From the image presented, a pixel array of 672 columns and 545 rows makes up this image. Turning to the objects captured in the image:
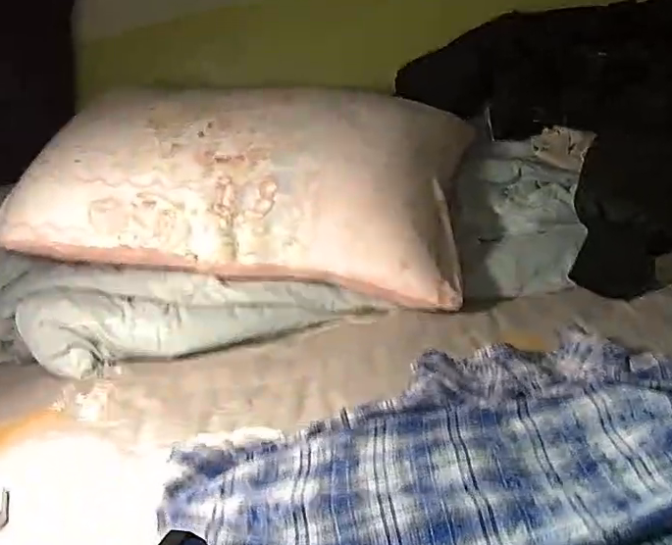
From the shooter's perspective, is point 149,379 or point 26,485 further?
point 149,379

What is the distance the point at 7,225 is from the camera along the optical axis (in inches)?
29.42

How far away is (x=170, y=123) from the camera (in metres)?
0.804

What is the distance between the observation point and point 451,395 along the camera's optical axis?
48.7cm

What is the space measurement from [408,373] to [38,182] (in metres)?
0.566

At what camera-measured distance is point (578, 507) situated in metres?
0.300

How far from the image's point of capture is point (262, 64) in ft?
3.664

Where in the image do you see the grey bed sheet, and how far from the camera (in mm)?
(95,454), 522 mm

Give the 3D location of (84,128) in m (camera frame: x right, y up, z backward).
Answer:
(-0.369, 0.214, -0.808)

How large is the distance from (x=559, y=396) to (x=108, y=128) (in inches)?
27.27

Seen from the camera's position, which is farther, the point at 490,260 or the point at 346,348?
the point at 490,260

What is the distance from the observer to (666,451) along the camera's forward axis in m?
0.323

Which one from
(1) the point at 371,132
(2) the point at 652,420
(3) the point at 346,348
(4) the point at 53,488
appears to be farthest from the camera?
(1) the point at 371,132

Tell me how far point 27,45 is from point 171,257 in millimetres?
651

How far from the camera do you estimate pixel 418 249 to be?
0.726 metres

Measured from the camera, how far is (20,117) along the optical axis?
3.413 feet

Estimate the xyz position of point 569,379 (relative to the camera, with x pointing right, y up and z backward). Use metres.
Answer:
(0.201, -0.092, -0.490)

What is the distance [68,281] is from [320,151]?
0.388 m

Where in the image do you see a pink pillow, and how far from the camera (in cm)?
[242, 187], 76.2 cm
